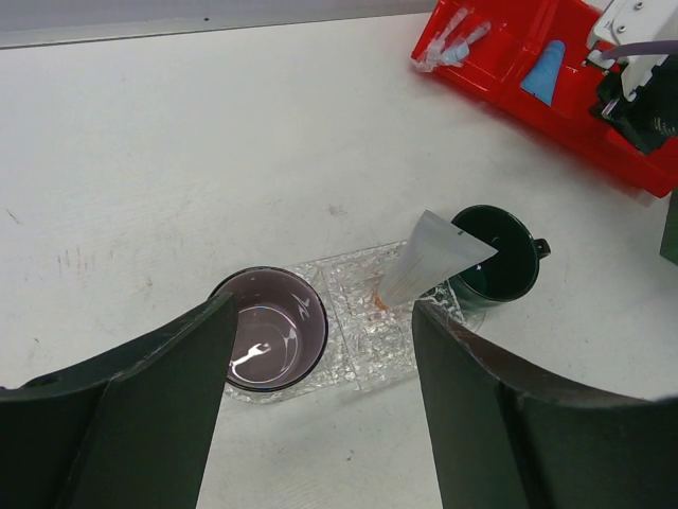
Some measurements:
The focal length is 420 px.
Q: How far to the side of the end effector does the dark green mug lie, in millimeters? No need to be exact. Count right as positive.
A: +161
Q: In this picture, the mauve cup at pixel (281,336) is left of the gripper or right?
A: left
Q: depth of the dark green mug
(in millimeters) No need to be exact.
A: 403
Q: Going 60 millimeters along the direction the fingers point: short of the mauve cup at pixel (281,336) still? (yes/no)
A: yes
